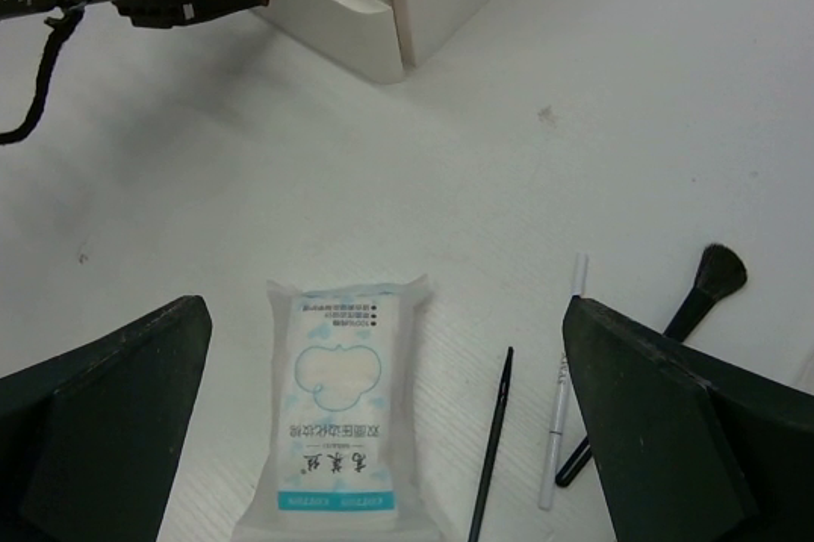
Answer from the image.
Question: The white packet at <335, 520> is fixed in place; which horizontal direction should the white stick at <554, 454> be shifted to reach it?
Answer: left

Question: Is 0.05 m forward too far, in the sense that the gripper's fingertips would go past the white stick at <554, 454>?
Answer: yes

